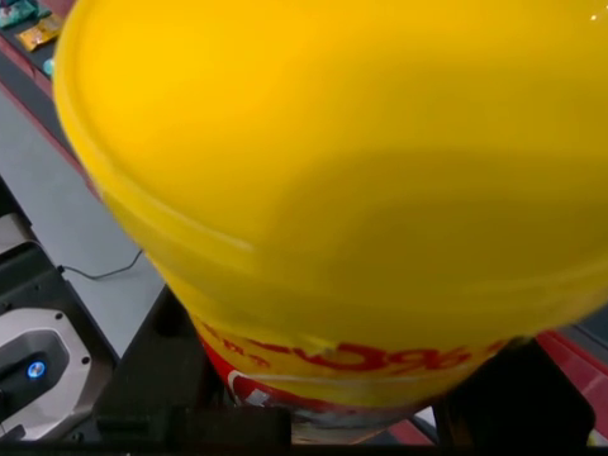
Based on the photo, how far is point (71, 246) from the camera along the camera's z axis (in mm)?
1379

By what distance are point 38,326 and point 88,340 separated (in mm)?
52

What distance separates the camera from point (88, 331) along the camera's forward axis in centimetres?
41.8

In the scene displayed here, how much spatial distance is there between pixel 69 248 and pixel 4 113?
803 mm

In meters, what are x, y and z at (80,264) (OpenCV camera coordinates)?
(-0.736, 0.119, 1.342)

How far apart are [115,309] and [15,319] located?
2.977ft

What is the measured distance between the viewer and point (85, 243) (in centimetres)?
138.0

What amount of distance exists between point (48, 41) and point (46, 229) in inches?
24.74

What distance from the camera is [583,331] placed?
0.251 metres

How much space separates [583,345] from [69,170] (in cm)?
169.7

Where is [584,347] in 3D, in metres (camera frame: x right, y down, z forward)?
(0.159, 0.068, 0.246)

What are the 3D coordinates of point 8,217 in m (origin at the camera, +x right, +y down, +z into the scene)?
(-0.340, -0.012, 0.464)

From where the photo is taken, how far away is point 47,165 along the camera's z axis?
1.562m

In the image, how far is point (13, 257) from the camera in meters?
0.441

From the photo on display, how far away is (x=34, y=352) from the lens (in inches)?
16.07

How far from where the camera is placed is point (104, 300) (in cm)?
127.6

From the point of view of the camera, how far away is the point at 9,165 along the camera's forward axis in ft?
5.129
